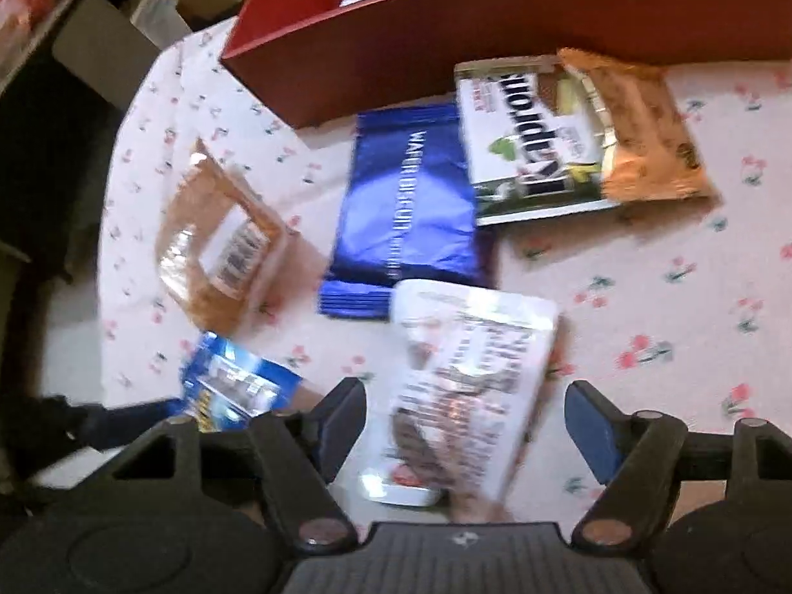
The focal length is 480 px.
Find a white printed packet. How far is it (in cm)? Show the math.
Location: (479, 348)
Endpoints: (445, 488), (478, 288)
Apparent span = sqrt((478 - 445)^2 + (488 - 288)^2) = 203 px
Actual span: about 7.6 cm
Distance from the camera = focal length * actual span / apparent span = 480 * 7.6 / 203 = 18.0 cm
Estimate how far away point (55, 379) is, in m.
0.75
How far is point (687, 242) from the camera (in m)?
0.17
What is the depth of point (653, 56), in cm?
19.5
